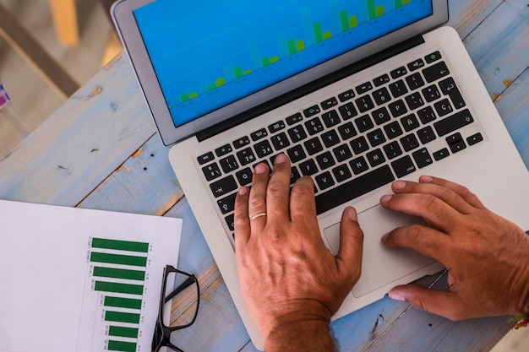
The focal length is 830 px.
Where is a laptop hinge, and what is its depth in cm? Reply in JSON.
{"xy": [309, 88], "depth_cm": 85.1}
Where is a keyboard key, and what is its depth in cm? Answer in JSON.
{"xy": [353, 189], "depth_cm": 83.5}
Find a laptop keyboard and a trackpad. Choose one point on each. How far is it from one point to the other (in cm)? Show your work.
Laptop keyboard: pixel (352, 138), depth ~ 84.0 cm
Trackpad: pixel (378, 252), depth ~ 83.4 cm
Offset across the image ~ 11.8 cm
Depth offset = 84.0 - 83.4 = 0.6 cm
Distance = sqrt(offset across the image**2 + depth offset**2) = sqrt(11.8**2 + 0.6**2) = 11.8 cm
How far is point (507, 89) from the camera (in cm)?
89.5
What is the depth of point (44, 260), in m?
0.85
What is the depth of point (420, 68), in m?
0.85
